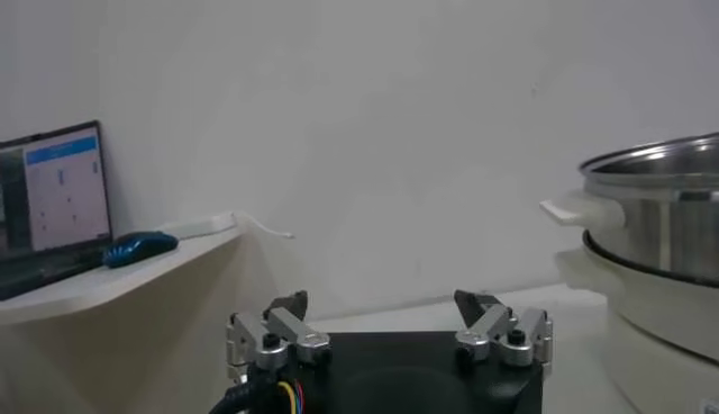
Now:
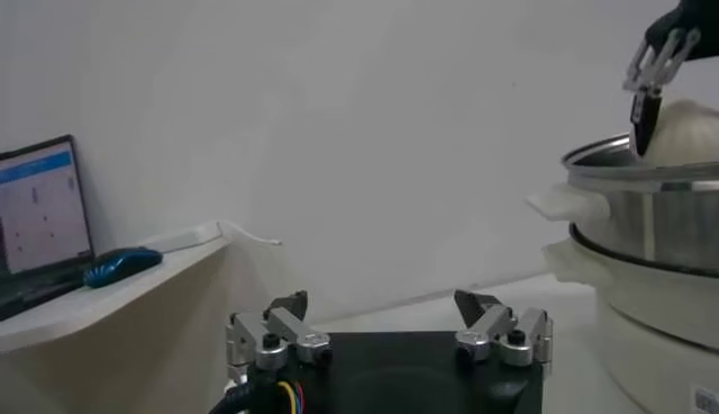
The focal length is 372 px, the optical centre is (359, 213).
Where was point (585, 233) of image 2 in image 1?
[599, 241]
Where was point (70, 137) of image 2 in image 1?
[97, 123]
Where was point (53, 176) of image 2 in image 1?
[79, 159]
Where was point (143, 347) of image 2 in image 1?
[154, 330]
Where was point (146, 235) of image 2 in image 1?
[164, 221]
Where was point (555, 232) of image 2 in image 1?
[568, 239]
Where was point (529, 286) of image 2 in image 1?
[540, 294]
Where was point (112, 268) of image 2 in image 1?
[130, 250]
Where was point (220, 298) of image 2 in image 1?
[231, 287]
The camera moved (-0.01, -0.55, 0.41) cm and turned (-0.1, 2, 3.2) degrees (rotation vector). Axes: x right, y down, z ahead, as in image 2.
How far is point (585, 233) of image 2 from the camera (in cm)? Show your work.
Match in image 1: (599, 241)
Lens distortion: small
Corrected for the turn = (599, 241) rotated by (0.1, -2, -3.2) degrees = (582, 227)
Parallax in y = 227 − 233 = -6 px, too small to triangulate
Depth ≈ 31.3 cm
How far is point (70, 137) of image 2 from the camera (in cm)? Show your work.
Match in image 1: (97, 123)
Lens distortion: small
Corrected for the turn = (97, 123) rotated by (0.1, -2, -3.2) degrees = (72, 135)
Parallax in x = 72 − 70 = 2 px, too small to triangulate
Depth ≈ 68.8 cm
